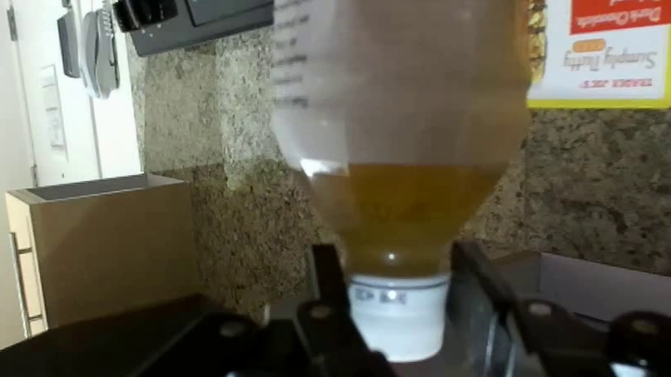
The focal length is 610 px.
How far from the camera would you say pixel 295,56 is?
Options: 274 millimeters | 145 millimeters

145 millimeters

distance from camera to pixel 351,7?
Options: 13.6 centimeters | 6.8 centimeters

13.6 centimeters

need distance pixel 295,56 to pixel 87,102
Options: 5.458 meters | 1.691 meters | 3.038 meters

1.691 meters

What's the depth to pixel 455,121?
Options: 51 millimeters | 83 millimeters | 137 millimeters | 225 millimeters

137 millimeters

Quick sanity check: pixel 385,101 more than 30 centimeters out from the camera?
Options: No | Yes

No

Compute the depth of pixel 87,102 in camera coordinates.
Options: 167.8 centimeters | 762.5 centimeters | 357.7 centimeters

167.8 centimeters

